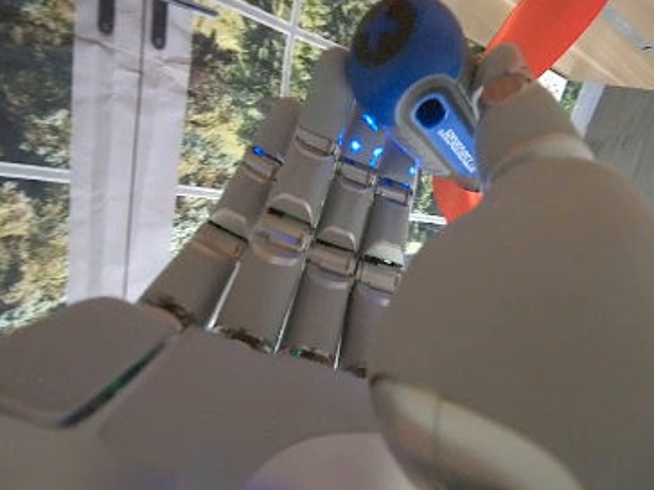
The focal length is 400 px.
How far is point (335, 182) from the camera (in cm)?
12.4
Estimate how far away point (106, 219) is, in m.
0.442
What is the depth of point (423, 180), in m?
0.710
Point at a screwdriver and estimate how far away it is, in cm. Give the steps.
Pixel: (408, 54)
Edges: (357, 101), (468, 78)
Size in the image = √((468 - 357)² + (101 - 78)²) = 113 px
Real size ≈ 3.0 cm
Distance = focal length × real size / size in the image = 400 × 3.0 / 113 = 10.6 cm
